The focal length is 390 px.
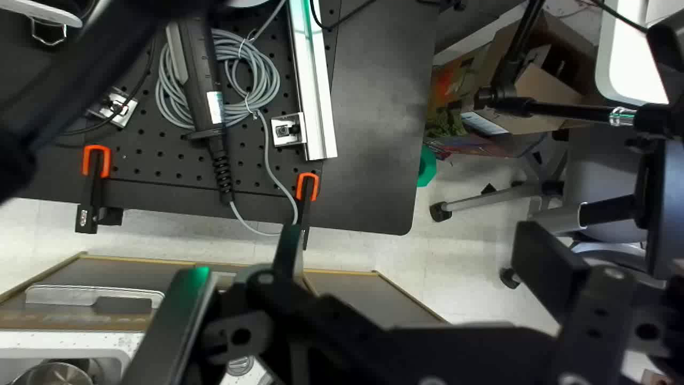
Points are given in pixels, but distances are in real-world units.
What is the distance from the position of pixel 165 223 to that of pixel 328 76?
84.7cm

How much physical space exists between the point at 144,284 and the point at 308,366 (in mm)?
881

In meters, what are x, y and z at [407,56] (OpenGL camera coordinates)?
(0.098, 0.203, -0.582)

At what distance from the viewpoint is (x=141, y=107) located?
0.503 metres

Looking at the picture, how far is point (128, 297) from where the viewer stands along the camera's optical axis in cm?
76.8

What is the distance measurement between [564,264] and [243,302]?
101 mm

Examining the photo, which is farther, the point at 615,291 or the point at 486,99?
the point at 486,99

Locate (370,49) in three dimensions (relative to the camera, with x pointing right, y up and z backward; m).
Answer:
(0.042, 0.207, -0.568)

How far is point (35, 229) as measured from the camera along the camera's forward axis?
43.07 inches

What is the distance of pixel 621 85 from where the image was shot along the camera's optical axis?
0.492 metres

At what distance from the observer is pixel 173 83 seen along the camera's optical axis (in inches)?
19.47

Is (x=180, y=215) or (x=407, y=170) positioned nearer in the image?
(x=407, y=170)

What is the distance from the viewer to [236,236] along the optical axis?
48.49 inches

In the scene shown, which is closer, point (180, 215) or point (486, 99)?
point (486, 99)

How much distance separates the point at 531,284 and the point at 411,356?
0.092 meters

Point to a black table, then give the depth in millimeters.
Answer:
(374,133), 579 millimeters

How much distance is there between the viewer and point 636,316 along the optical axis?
11.0 cm

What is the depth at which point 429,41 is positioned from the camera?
58.8 centimetres
